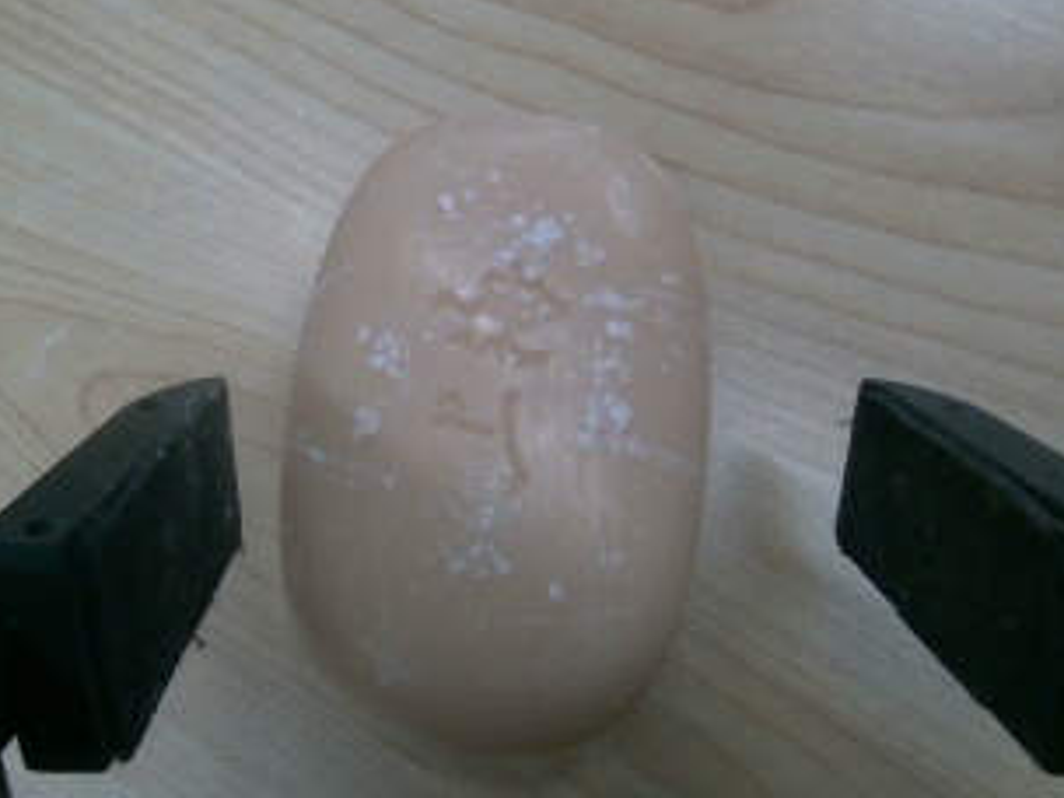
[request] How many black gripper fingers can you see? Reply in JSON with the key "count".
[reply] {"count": 2}
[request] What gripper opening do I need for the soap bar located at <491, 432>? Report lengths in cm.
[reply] 5.5 centimeters.
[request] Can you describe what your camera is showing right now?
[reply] A rounded, tan bar that looks like soap, with white flecks and worn markings pressed into it, lies on a light wood-grain surface between your two dark gripper fingers.
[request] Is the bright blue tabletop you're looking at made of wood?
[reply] It looks like wood, but it's light tan, not blue.
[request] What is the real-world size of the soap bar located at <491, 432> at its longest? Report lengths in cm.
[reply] 8.5 centimeters.
